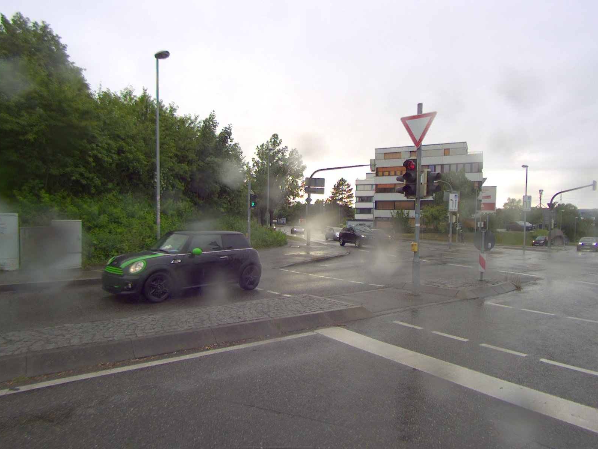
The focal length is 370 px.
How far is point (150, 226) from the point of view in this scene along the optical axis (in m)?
15.1

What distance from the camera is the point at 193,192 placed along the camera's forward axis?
22532mm

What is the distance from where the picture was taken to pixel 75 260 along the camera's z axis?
11186 mm

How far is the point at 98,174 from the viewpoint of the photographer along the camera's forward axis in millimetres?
15698

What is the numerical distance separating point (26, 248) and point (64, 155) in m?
4.62

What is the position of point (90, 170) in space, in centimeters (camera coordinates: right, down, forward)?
(-863, -214, 1479)

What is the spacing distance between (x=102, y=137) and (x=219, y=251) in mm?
9912

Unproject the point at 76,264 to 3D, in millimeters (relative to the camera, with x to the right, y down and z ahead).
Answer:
(-7023, 1216, 11207)

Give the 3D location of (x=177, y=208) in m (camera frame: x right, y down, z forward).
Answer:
(-6.63, -0.85, 19.72)

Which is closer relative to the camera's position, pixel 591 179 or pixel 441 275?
pixel 441 275

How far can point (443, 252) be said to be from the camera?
10.9 meters

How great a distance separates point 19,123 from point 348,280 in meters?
12.2

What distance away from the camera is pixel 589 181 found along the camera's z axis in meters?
36.5

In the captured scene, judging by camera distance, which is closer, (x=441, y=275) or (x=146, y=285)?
(x=146, y=285)

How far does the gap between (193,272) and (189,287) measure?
1.19 ft

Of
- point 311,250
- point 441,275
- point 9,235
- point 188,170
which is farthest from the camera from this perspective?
point 188,170

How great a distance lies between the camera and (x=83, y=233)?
12987 millimetres

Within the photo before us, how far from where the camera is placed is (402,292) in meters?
8.71

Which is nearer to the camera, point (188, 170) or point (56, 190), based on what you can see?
point (56, 190)

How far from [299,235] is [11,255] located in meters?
28.9

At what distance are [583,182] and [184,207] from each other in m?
37.8

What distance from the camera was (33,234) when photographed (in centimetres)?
1029

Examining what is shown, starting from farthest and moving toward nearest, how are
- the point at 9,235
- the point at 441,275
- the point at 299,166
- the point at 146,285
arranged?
1. the point at 299,166
2. the point at 441,275
3. the point at 9,235
4. the point at 146,285
